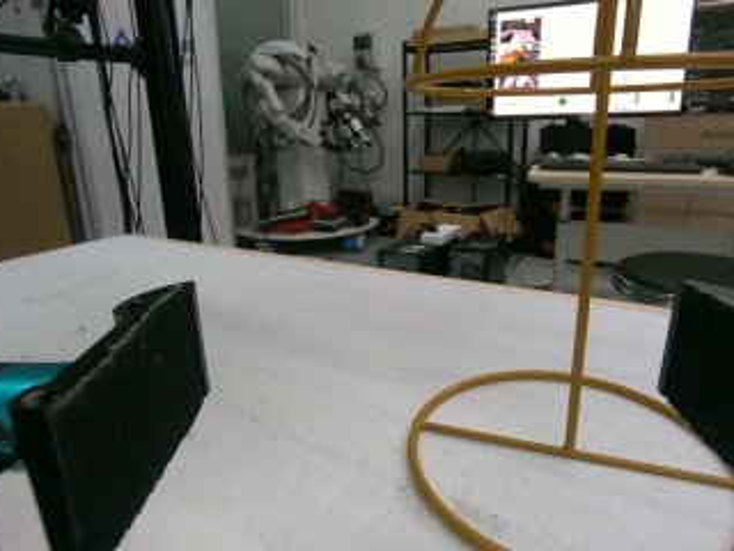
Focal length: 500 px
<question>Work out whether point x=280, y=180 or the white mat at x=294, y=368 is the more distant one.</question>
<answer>Point x=280, y=180 is more distant.</answer>
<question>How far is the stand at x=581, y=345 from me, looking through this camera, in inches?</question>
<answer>9.1 inches from the camera.</answer>
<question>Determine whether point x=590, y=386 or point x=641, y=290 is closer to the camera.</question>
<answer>Should be point x=590, y=386.</answer>
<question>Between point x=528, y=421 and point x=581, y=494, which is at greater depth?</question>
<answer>The more distant is point x=528, y=421.</answer>
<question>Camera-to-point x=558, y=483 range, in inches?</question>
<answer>About 9.1 inches from the camera.</answer>
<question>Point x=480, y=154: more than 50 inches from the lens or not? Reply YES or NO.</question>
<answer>YES</answer>
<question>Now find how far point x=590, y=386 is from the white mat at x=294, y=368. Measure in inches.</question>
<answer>I get 7.7 inches.</answer>
